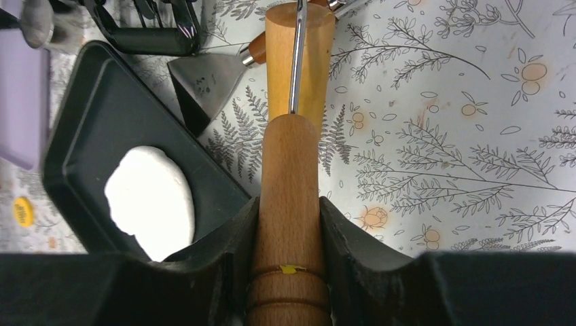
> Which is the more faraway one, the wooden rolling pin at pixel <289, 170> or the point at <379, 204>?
It would be the point at <379, 204>.
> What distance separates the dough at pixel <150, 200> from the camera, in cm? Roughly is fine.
Looks like 34 cm.
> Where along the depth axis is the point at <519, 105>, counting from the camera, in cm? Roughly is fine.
The camera is 19 cm from the point at <519, 105>.
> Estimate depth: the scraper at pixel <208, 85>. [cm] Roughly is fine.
That's 29 cm.
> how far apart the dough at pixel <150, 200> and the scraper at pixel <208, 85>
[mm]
About 153 mm, straight-line.
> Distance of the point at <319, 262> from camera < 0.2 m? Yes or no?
Yes
